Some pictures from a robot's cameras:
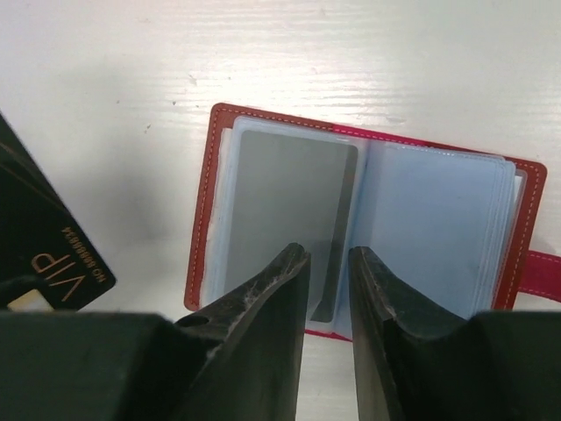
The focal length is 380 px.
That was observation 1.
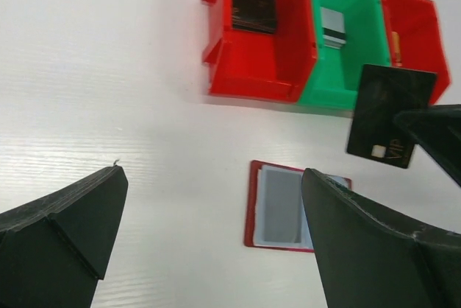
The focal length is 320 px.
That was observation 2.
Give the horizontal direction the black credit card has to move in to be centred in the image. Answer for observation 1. right
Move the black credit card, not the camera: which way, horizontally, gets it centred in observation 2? left
